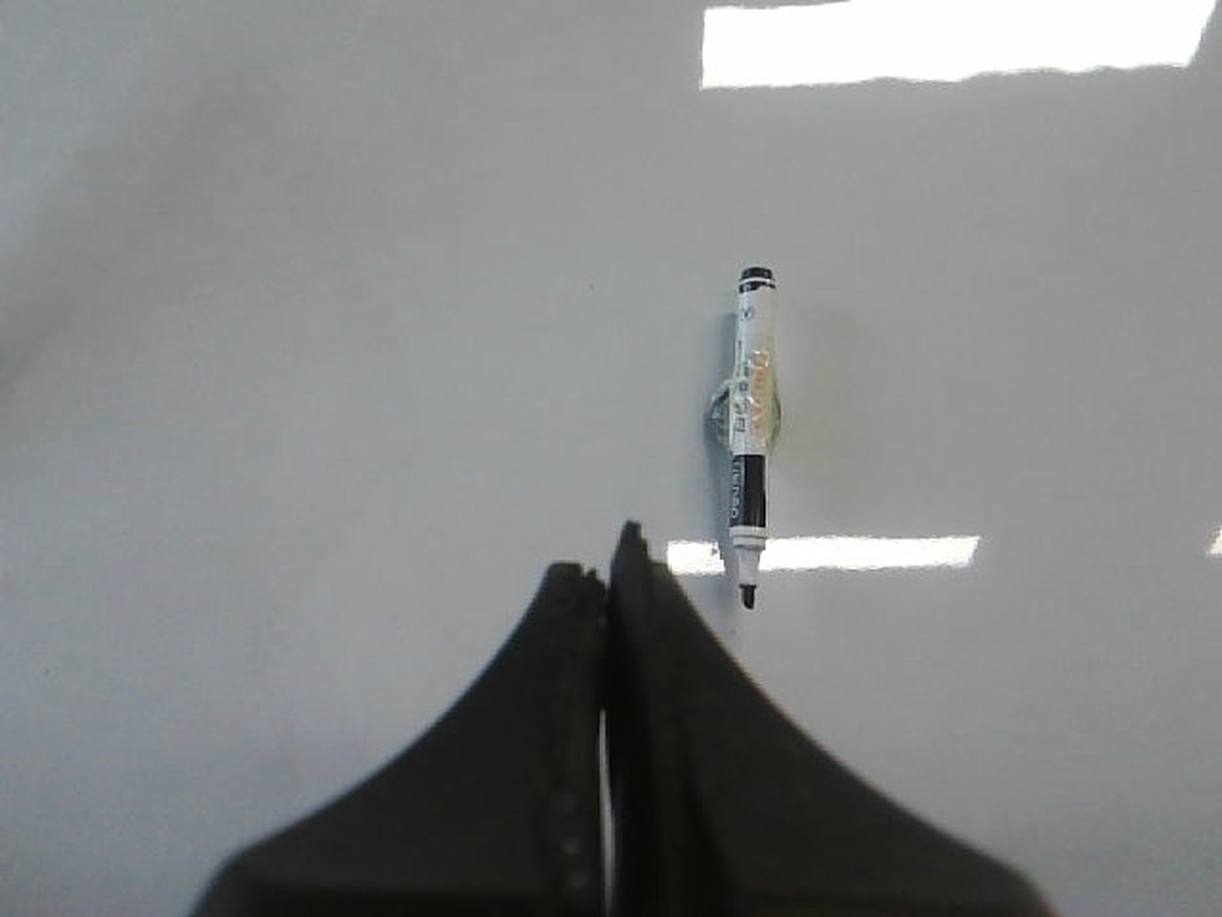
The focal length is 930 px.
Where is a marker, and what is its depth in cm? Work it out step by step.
Pixel: (753, 383)
Edges: (753, 268), (753, 606)
Apparent size = 606 - 268 = 338 px
Actual size ≈ 13.4 cm
Depth = focal length × actual size / apparent size = 930 × 13.4 / 338 = 36.9 cm
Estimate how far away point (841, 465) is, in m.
0.385
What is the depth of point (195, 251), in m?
0.401
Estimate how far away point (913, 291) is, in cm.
40.4
